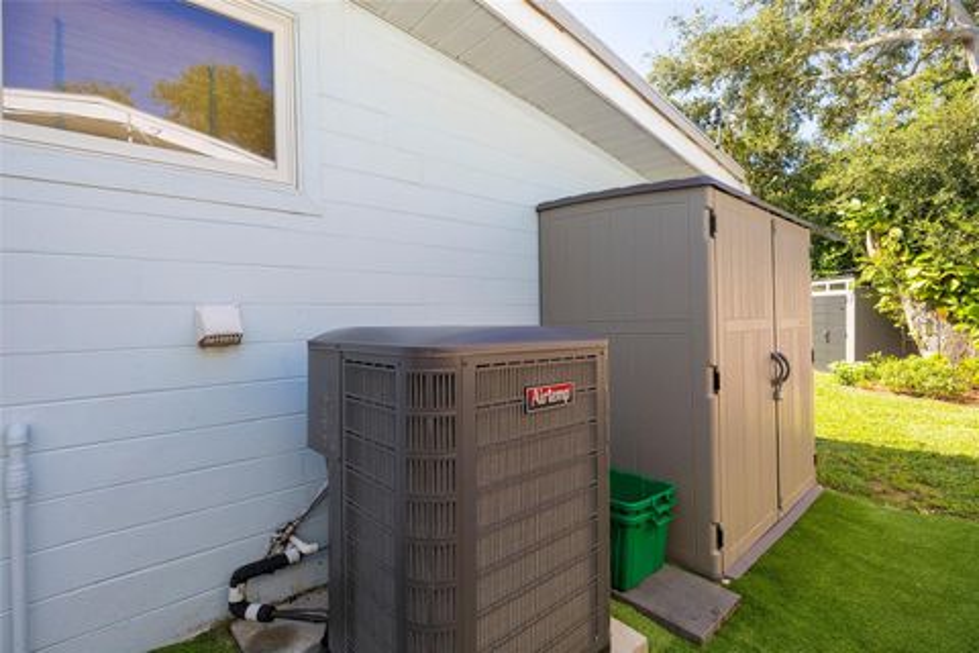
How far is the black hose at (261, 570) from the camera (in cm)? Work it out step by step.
Edge pixels: (228, 581), (289, 559)
True span ≈ 27.3 cm
Span in pixels = √((289 - 228)² + (581 - 559)²) = 65 px
Focal length ≈ 480 px
Depth = focal length · true span / span in pixels = 480 · 27.3 / 65 = 201.6 cm
